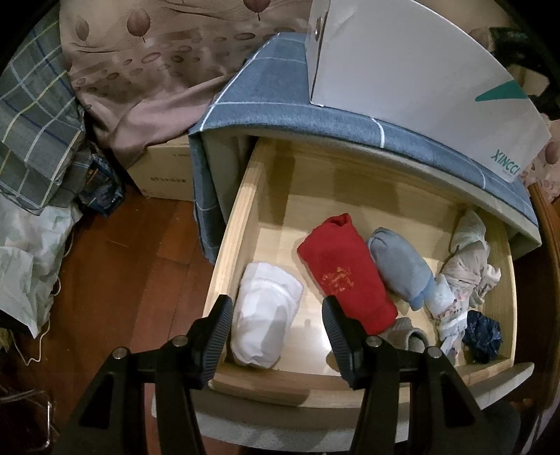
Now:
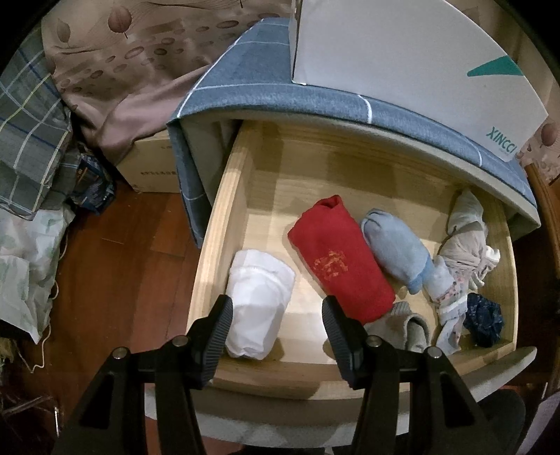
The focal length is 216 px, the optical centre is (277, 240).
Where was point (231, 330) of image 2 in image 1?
[239, 338]
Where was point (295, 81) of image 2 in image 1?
[313, 102]
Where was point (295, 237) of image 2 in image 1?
[304, 252]
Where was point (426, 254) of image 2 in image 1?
[429, 272]
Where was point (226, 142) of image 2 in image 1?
[242, 156]
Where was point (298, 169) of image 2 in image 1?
[308, 186]
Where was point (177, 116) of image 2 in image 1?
[200, 129]
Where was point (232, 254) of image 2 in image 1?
[243, 266]
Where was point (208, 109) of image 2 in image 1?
[231, 125]
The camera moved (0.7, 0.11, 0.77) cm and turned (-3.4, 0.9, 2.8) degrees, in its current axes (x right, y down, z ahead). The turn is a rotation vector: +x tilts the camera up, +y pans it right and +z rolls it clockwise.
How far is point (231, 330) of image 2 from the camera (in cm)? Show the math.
In image 1: (239, 338)
Lens distortion: too large to triangulate
Depth ≈ 13.8 cm
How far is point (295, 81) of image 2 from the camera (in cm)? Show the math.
In image 1: (313, 102)
Lens distortion: too large to triangulate
Depth ≈ 12.4 cm
